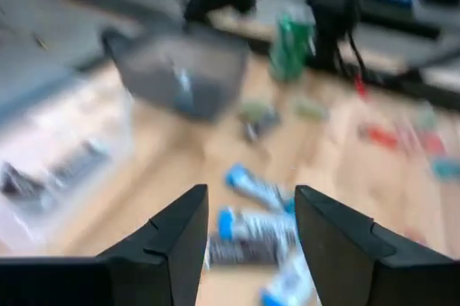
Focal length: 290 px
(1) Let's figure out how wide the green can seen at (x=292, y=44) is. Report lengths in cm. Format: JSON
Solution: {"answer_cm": 6.9}
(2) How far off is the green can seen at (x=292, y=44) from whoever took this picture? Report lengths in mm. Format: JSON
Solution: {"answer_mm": 506}
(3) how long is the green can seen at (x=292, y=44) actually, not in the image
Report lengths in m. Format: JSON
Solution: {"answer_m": 0.135}
